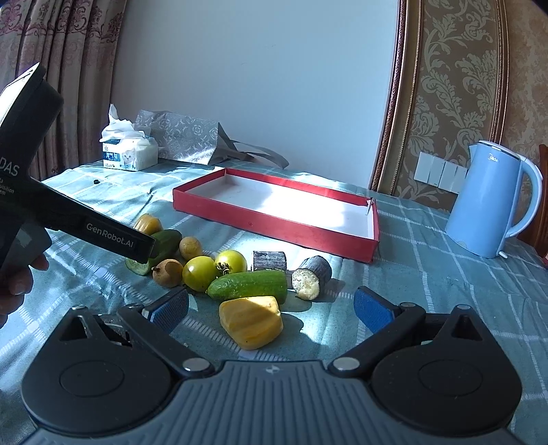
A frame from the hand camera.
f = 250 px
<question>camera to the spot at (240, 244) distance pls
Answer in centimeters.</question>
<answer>33.3 cm</answer>
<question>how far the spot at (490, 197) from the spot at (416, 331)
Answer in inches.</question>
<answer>19.7 in</answer>
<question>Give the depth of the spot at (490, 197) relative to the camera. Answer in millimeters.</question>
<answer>374 mm</answer>
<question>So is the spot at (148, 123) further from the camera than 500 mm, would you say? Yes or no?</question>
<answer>yes</answer>
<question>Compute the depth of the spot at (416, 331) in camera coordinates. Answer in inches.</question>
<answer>3.0 in</answer>
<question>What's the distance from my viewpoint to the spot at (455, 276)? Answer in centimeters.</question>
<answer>32.1 cm</answer>
